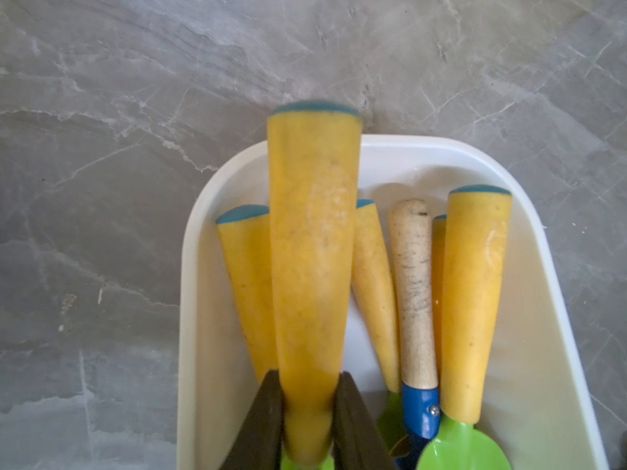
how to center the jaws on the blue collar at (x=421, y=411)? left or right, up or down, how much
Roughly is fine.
Translate 59 mm to the right and 45 mm down.
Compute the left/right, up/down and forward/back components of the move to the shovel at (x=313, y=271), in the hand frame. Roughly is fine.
Go 3 mm to the right, 49 mm up and 5 mm back.
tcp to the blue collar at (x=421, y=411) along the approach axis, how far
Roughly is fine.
Looks like 19 mm.
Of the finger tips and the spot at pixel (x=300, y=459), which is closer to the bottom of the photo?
The spot at pixel (x=300, y=459) is nearer the bottom of the photo than the finger tips.
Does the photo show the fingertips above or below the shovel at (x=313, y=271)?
In the photo, the fingertips are below the shovel at (x=313, y=271).
